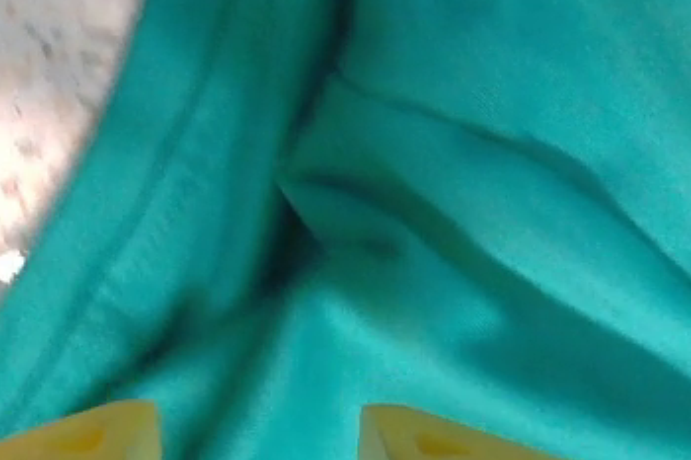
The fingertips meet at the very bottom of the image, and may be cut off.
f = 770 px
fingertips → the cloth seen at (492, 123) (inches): 2.7
